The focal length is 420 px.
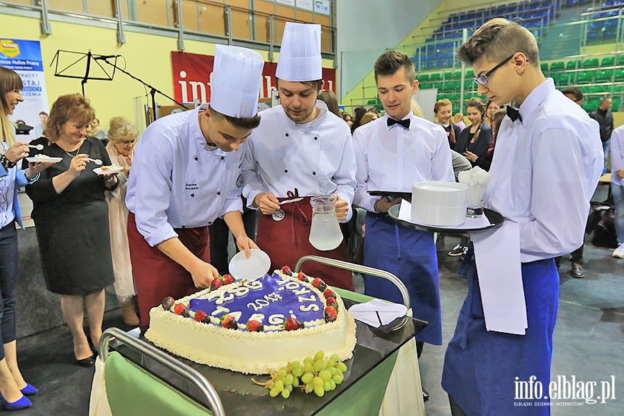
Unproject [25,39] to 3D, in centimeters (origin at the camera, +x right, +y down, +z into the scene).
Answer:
(-349, -205, 509)

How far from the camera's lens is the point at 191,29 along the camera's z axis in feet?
24.0

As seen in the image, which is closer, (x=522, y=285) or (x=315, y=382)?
(x=315, y=382)

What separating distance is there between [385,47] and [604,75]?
5.83 metres

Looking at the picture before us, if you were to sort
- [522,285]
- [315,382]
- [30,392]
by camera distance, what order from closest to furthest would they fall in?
[315,382] < [522,285] < [30,392]

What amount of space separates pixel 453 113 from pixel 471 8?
5.67 m

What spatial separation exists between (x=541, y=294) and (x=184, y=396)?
1.08 m

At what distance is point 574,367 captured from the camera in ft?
8.24

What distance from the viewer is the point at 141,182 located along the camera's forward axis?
4.91 feet

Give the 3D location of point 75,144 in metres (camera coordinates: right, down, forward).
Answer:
(-1.42, -0.38, 2.52)

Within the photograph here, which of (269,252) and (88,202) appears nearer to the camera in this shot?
(269,252)

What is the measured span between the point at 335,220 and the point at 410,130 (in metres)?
0.74

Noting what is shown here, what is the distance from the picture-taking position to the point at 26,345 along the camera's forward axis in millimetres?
2832

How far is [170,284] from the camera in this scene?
1.67 metres

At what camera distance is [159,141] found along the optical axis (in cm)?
149

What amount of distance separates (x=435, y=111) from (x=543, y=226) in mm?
4426

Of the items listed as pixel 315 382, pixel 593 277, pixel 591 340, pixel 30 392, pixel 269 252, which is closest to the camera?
pixel 315 382

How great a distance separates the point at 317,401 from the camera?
102 centimetres

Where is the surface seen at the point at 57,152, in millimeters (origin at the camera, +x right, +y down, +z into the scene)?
(-1481, -325, 2436)

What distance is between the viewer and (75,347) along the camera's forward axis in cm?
261

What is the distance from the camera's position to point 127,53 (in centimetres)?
628

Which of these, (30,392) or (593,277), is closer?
(30,392)

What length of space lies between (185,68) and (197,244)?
618 cm
